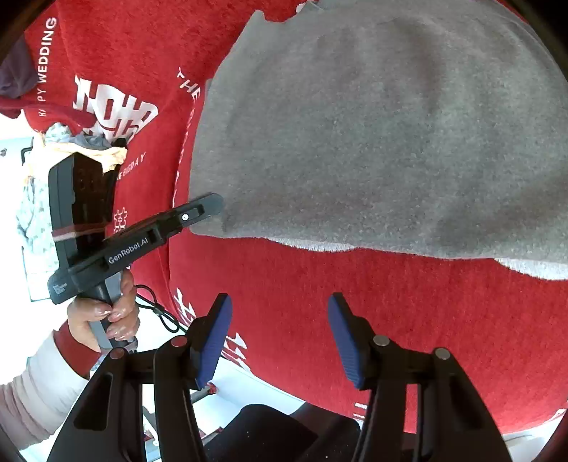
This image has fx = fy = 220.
Is the point at (182,251) less than 11 centimetres away from where the picture was taken? Return a boolean. -> false
Which would the camera see as farther away: the point at (231,84) or the point at (155,188)? -> Of the point at (231,84) and the point at (155,188), the more remote from the camera is the point at (155,188).
Between the point at (245,106) and the point at (306,321), what's the distance (cm)? -> Measured point to point, the point at (245,106) and the point at (306,321) are 19.5 centimetres apart.
Report the depth value at the point at (425,310). Answer in cm. -> Relative to the camera, the point at (425,310) sits at a depth of 11.4 centimetres.
How far into the scene is the point at (306,321), counting from the camera (cm)? -> In this image, the depth of the point at (306,321) is roughly 16.5 centimetres.
